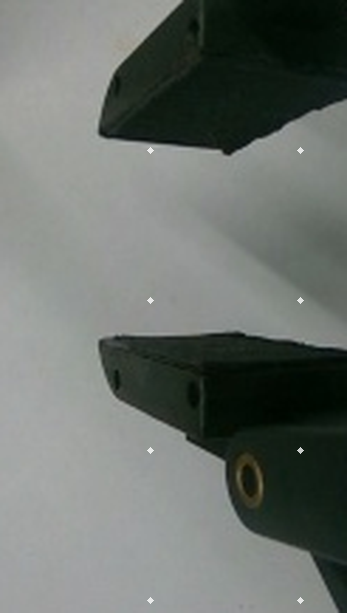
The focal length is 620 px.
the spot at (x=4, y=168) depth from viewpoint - 173mm.
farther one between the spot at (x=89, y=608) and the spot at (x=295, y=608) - The spot at (x=89, y=608).
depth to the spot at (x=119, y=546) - 156mm.
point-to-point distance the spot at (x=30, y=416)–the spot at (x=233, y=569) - 67mm.
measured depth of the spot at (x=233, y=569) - 140mm.
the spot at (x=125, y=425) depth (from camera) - 154mm.
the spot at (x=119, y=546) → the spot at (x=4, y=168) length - 107mm.
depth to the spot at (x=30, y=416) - 170mm.
